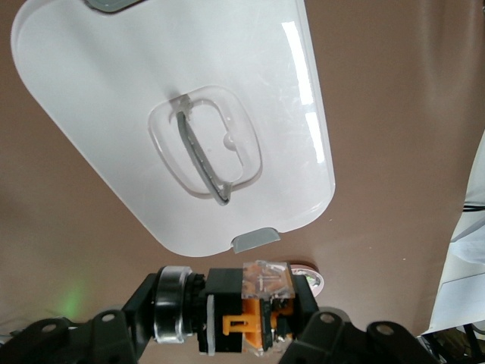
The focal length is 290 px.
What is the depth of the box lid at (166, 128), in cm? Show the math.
Physical size ≈ 25.5 cm
Edges: (60, 128), (326, 128)
Size in pixels = 326 - 60 = 266 px
Depth = focal length · physical size / size in pixels = 290 · 25.5 / 266 = 27.8 cm
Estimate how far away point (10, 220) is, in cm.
52.0
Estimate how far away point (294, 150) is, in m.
0.313
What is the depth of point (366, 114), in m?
0.463
